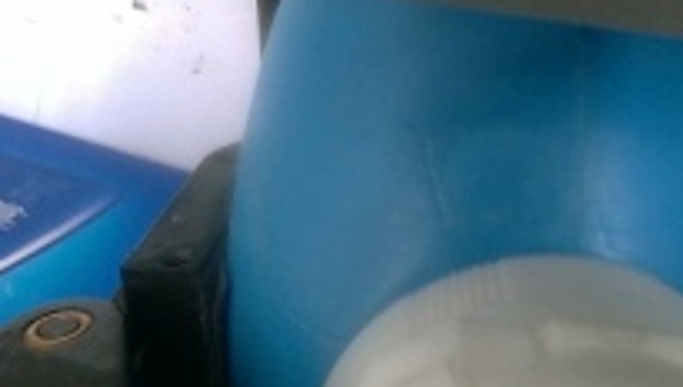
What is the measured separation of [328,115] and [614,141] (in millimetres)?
28

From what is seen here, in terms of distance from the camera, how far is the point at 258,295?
7.7 centimetres

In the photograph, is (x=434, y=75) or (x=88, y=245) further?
(x=88, y=245)

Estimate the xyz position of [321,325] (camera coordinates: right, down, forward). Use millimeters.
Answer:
(-2, 13, 71)

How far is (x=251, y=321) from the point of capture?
0.257 feet

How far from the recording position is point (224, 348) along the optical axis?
8.2 centimetres

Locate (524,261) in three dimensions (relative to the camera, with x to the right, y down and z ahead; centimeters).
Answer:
(1.6, 0.6, 6.3)

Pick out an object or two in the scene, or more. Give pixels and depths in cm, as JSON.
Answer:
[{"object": "blue wall", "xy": [501, 155], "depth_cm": 6.7}]

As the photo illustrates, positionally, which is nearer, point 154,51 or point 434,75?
point 434,75

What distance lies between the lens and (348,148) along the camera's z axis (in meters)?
0.07

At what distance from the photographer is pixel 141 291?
0.08 meters

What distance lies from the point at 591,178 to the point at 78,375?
0.05m

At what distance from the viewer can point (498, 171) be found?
0.07m

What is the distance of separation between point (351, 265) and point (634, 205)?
2.7cm

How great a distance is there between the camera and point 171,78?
0.38m

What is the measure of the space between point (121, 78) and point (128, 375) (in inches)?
13.04

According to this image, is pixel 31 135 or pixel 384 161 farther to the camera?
pixel 31 135

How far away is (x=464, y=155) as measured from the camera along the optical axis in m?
0.07
